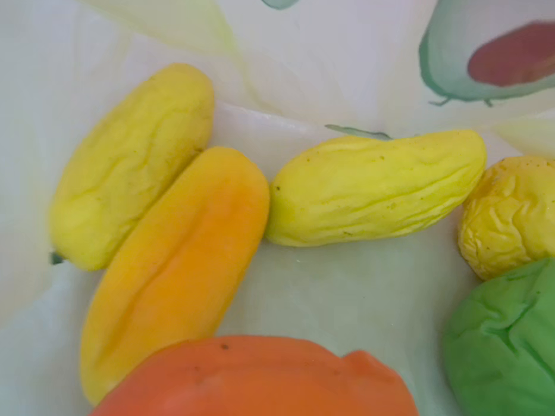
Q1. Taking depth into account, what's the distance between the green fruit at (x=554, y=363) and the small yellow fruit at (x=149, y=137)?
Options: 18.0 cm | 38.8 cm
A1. 18.0 cm

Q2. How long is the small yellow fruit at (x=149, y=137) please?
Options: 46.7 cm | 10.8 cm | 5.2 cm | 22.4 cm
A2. 10.8 cm

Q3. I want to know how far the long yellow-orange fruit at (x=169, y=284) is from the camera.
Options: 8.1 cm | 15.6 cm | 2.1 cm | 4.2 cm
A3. 15.6 cm

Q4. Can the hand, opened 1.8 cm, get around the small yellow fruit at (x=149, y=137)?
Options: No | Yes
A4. No

